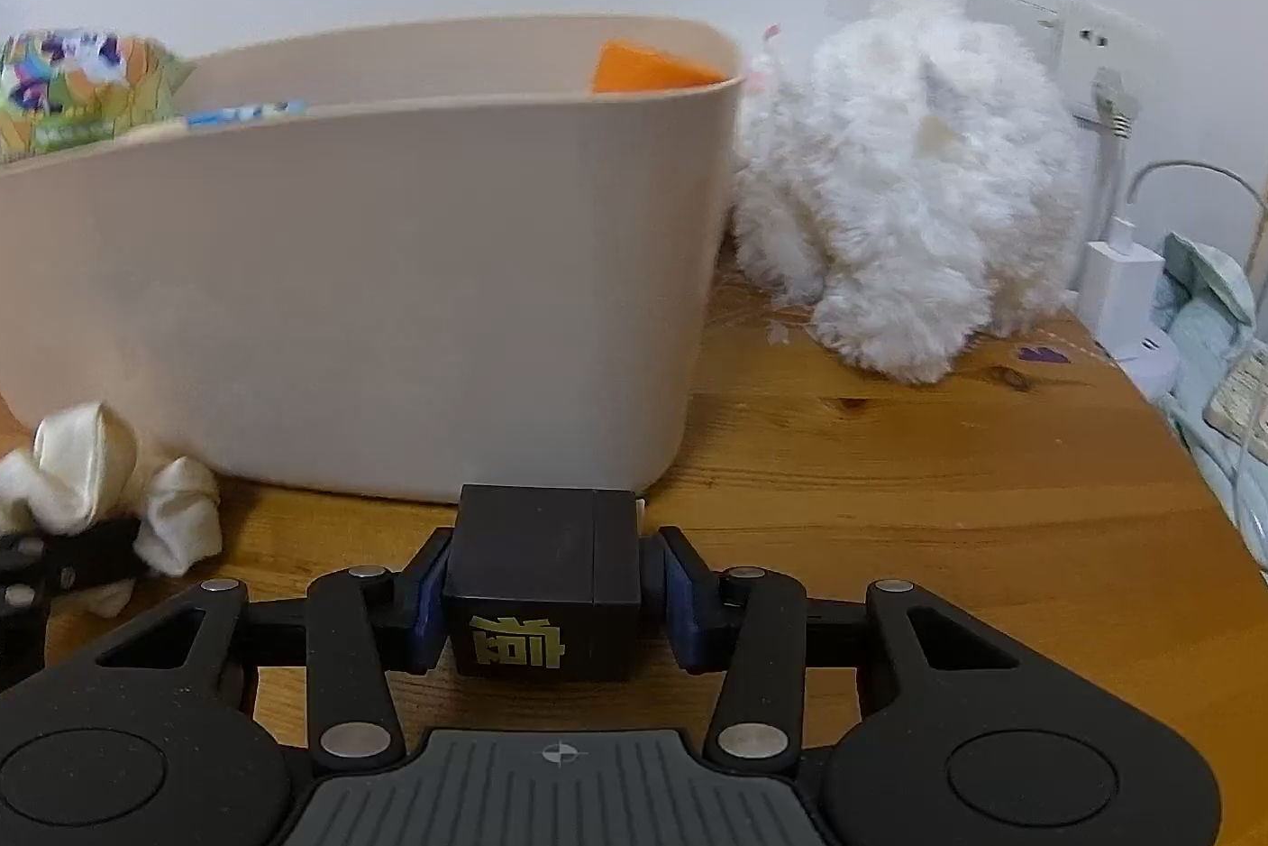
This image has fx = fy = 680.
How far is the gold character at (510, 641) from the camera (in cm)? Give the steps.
Actual size ≈ 1.6 cm
Edge pixels: (474, 639), (562, 645)
Apparent size = √((562 - 474)² + (645 - 639)²) = 88 px
Distance = focal length · actual size / apparent size = 680 · 1.6 / 88 = 12.4 cm
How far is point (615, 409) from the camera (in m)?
0.161
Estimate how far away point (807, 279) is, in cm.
26.5
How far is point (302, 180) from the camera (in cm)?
12.5
